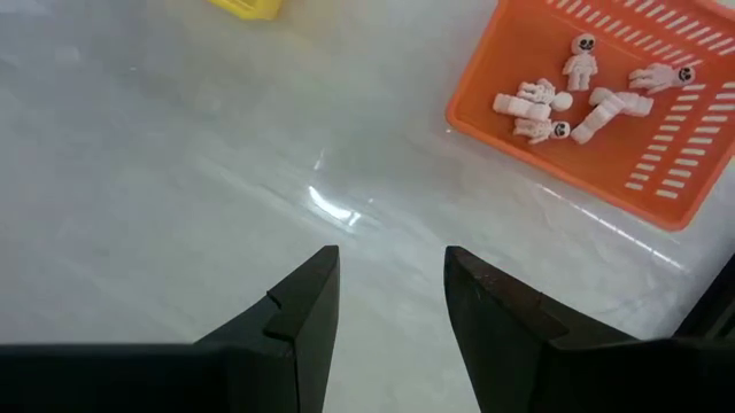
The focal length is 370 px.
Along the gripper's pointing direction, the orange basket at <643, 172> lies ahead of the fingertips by 14.2 centimetres.
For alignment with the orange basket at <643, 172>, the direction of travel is right.
